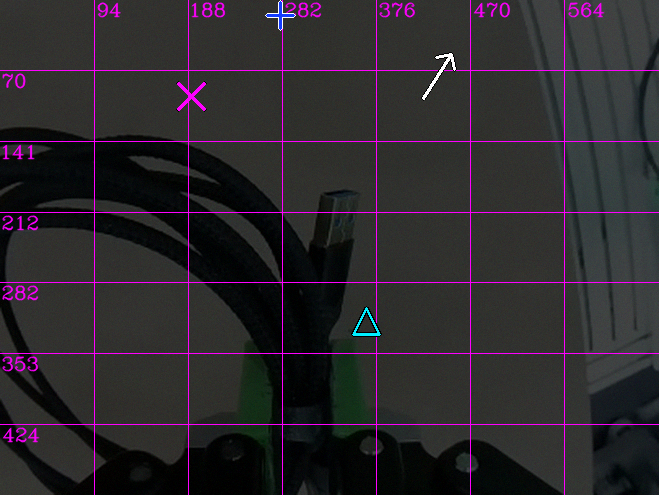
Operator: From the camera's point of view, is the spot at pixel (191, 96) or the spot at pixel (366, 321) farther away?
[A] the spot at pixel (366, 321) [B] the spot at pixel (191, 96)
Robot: [A] the spot at pixel (366, 321)
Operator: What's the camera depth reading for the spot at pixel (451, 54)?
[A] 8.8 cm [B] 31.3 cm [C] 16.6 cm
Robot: [B] 31.3 cm
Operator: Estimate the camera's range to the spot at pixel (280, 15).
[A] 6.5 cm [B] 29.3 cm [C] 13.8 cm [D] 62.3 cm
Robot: [B] 29.3 cm
